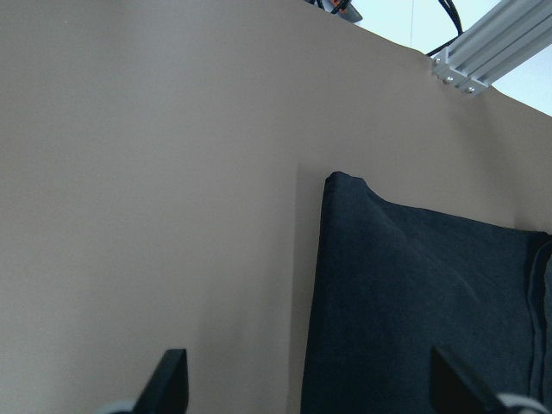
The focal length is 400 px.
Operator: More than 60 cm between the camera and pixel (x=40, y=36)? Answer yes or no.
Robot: No
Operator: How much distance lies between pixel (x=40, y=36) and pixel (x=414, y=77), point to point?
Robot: My estimate is 37.4 cm.
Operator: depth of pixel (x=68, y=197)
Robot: Close to 28.0 cm.
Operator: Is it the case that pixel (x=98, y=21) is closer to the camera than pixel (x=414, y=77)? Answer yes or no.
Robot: Yes
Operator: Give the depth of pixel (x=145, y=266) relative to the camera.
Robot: Somewhere near 28.1 cm.
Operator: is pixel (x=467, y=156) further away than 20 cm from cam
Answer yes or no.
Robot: Yes
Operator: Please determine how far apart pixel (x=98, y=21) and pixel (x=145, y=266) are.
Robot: Straight line: 21.7 cm.
